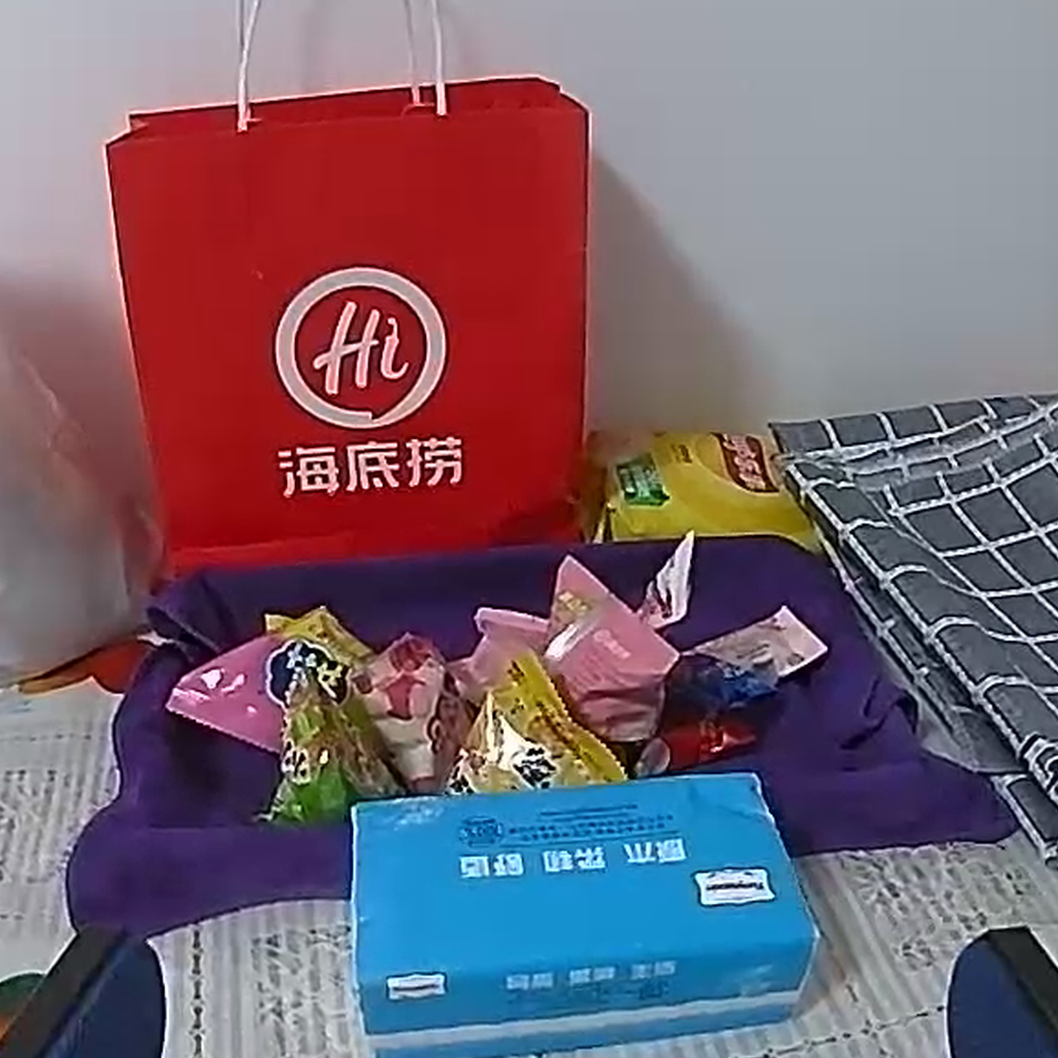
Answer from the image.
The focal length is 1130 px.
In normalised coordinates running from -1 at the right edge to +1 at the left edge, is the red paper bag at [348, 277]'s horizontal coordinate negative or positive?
positive

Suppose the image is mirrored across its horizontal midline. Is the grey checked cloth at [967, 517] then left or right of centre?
right

